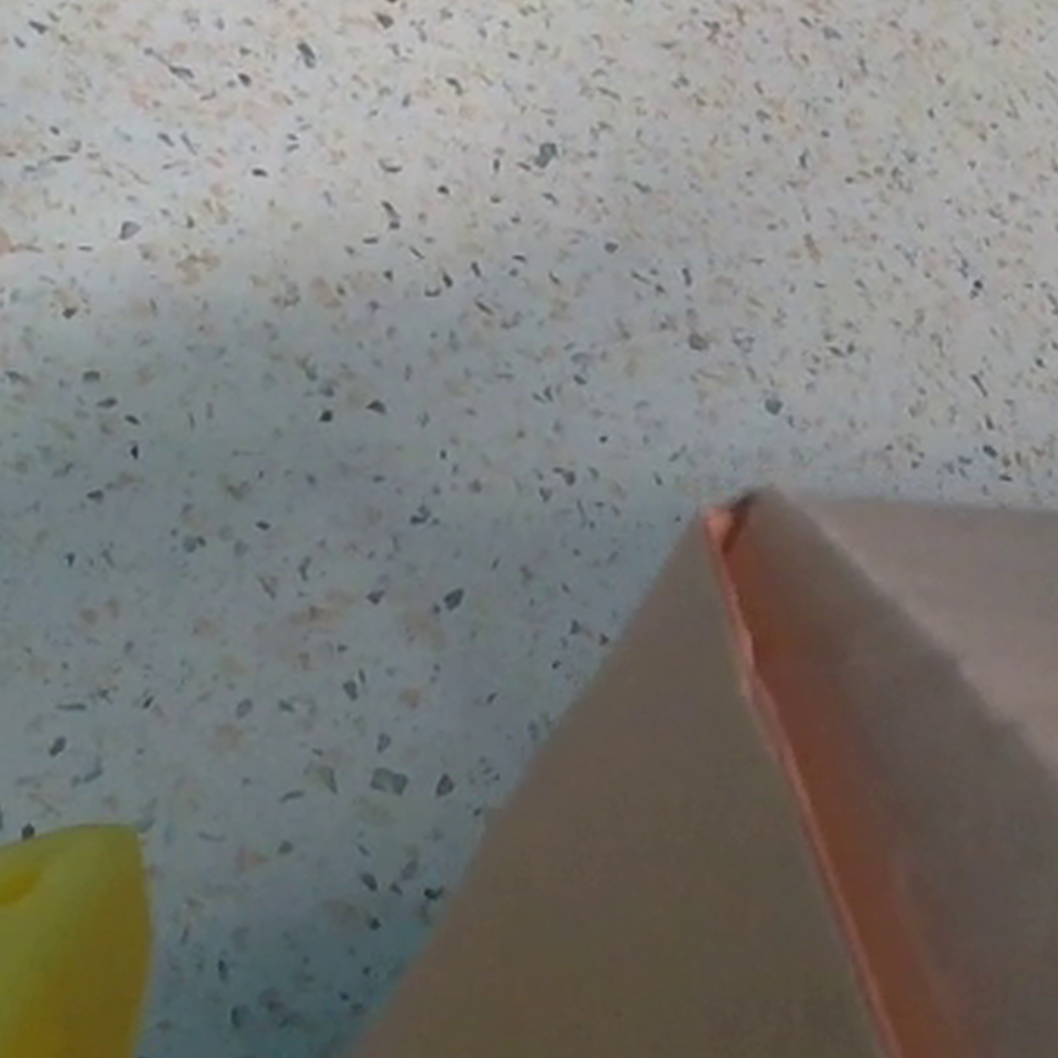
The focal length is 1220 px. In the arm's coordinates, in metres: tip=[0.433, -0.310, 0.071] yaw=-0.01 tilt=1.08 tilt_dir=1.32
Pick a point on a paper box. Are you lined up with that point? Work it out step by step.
Paper box: at (962, 853)
Spot straight below the gripper: (225, 986)
Gap right in the picture ~ 0.007 m
Gap up in the picture ~ -0.006 m, ignoring height (the point only appears above the landing spot because of the viewpoint)
Picture right, in the arm's axes = (cos(yaw), sin(yaw)) = (cos(-0.01), sin(-0.01)) = (1.000, -0.010)
Picture up, in the arm's axes = (-sin(yaw), cos(yaw)) = (0.010, 1.000)
Move = gap right * picture right + gap up * picture up = 0.007 * (1.000, -0.010) + (-0.006) * (0.010, 1.000) = (0.007, -0.006) m
Target = tip + move = (0.433, -0.310) + (0.007, -0.006) = (0.440, -0.316) m
Length of the move = sqrt(0.007**2 + (-0.006)**2) = 0.009 m
Lined up (within 0.02 m)? 0.009 < 0.02, so yes
